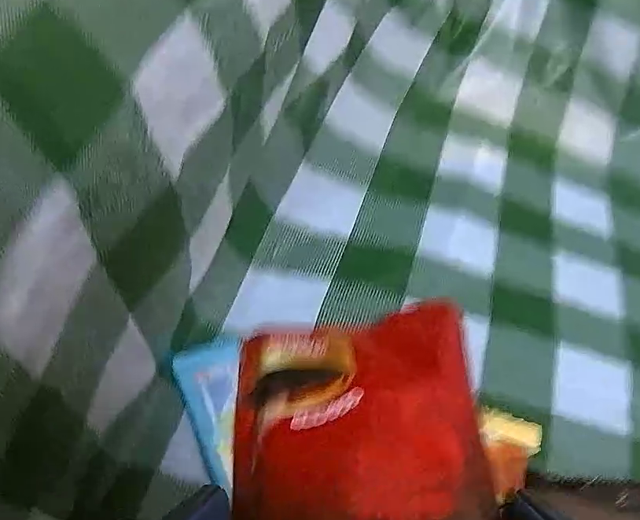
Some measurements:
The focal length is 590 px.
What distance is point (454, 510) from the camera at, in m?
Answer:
0.118 m
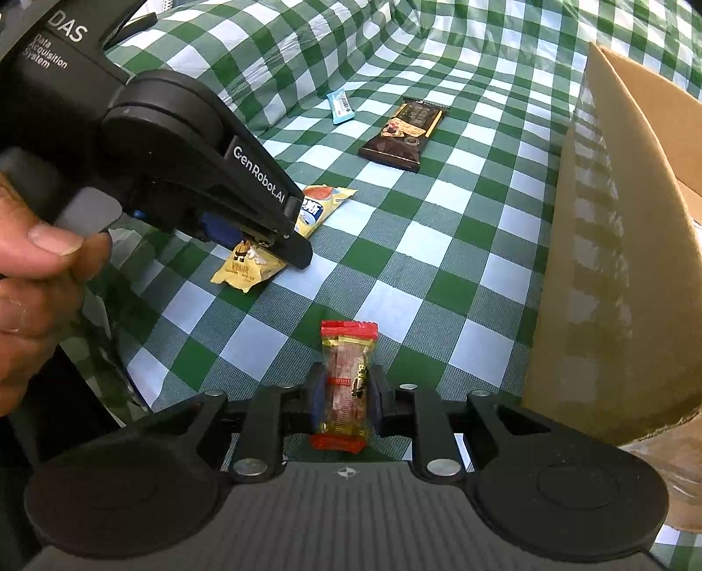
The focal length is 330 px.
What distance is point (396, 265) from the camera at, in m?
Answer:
0.210 m
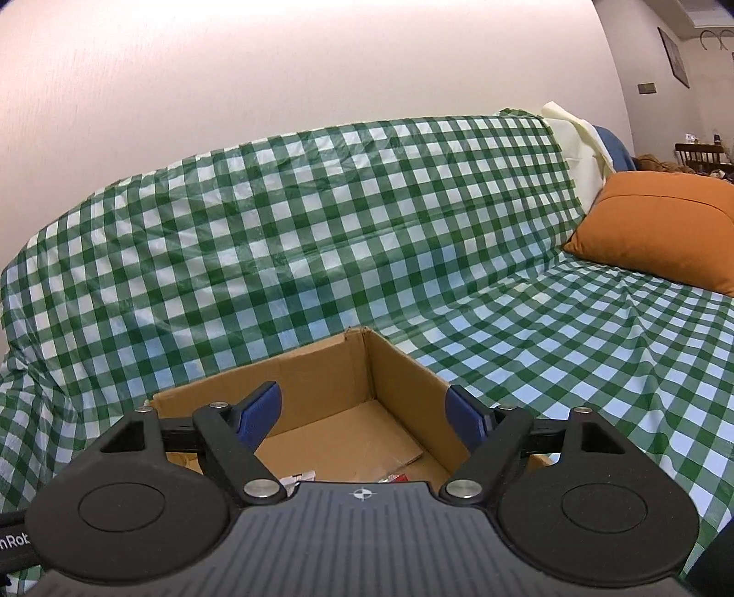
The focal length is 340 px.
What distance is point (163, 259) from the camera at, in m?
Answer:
0.527 m
